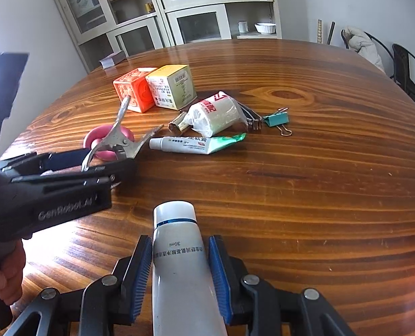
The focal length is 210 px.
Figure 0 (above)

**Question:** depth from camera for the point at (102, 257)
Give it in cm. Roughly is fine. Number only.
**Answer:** 13

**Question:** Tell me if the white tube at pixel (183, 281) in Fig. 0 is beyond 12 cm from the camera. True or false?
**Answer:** False

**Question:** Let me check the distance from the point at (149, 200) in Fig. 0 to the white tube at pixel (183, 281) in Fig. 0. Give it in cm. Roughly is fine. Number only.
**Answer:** 9

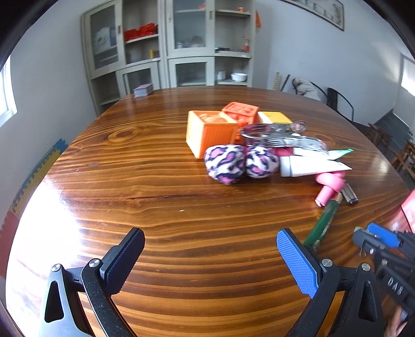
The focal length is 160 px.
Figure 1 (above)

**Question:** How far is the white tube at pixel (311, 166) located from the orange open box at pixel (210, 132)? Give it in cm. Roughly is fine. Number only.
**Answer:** 14

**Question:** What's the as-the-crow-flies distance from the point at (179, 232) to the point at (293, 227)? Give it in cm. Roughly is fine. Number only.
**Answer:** 11

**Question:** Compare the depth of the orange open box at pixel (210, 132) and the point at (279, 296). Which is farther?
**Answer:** orange open box at pixel (210, 132)

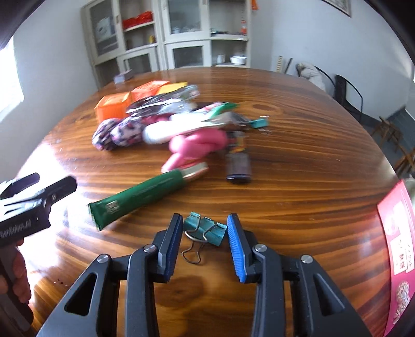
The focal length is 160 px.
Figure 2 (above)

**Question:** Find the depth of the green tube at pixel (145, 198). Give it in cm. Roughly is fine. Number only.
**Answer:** 14

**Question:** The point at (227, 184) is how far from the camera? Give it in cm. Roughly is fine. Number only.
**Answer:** 16

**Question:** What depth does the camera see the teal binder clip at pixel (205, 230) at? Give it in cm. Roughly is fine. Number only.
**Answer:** 11

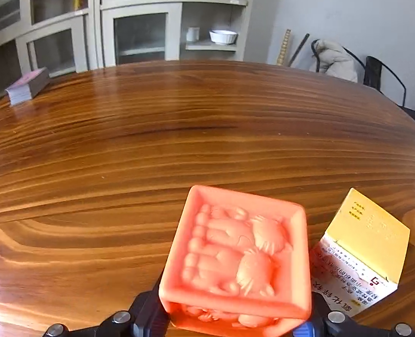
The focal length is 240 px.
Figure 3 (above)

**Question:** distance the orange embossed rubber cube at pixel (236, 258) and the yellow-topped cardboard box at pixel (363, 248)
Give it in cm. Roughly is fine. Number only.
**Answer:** 6

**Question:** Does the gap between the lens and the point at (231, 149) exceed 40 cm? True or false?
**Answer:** False

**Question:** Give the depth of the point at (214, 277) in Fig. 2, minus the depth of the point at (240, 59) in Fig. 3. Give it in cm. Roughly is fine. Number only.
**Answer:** -124

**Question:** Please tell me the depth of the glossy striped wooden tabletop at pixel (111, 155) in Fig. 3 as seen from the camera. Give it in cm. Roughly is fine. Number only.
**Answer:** 21

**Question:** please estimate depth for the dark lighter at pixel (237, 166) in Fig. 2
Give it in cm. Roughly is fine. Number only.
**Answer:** 16

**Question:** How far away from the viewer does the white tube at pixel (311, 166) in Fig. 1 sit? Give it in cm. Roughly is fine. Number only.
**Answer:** 17

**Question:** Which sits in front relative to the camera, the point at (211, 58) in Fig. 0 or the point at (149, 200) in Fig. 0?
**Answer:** point at (149, 200) in Fig. 0

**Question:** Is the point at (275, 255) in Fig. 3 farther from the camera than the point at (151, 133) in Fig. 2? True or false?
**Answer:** False

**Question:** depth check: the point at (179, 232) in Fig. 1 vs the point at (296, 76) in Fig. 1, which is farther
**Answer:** point at (296, 76) in Fig. 1

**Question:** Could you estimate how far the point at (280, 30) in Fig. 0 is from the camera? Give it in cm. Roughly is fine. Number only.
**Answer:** 120

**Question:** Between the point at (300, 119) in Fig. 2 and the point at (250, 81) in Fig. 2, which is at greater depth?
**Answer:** point at (250, 81) in Fig. 2

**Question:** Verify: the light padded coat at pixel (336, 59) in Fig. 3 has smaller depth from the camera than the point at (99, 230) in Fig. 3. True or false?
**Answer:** False

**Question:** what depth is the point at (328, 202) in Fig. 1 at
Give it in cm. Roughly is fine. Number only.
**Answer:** 15

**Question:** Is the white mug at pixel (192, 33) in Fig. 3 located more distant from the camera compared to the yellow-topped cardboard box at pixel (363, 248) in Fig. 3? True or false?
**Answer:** True

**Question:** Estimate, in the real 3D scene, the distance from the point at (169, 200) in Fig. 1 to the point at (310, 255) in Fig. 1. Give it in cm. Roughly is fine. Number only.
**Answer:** 14

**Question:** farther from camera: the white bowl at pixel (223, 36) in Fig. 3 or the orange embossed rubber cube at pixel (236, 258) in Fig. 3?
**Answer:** white bowl

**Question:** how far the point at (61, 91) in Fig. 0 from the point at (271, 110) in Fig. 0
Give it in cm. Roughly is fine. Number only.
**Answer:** 169

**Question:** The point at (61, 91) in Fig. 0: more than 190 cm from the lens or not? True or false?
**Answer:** False

